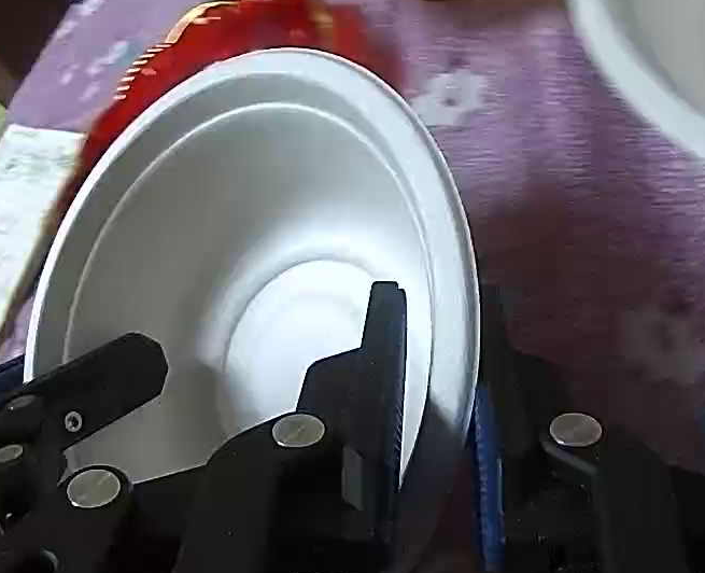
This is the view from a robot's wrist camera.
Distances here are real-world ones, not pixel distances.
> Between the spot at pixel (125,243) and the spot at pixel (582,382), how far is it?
The distance is about 12.6 centimeters.
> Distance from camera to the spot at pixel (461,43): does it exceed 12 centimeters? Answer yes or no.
Yes.
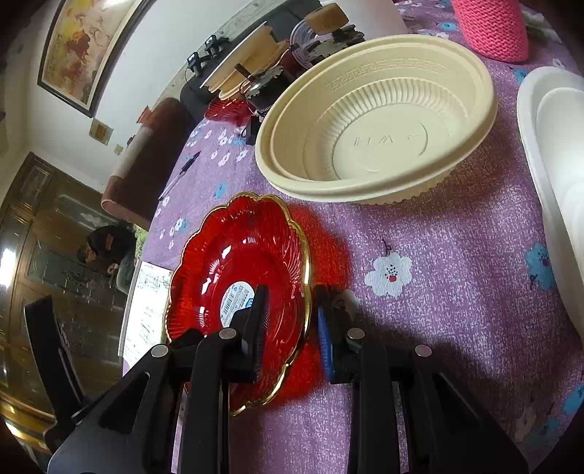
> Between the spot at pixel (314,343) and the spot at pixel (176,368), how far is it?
The distance is about 7.4 centimeters.
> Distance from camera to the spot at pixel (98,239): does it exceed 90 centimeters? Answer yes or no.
Yes.
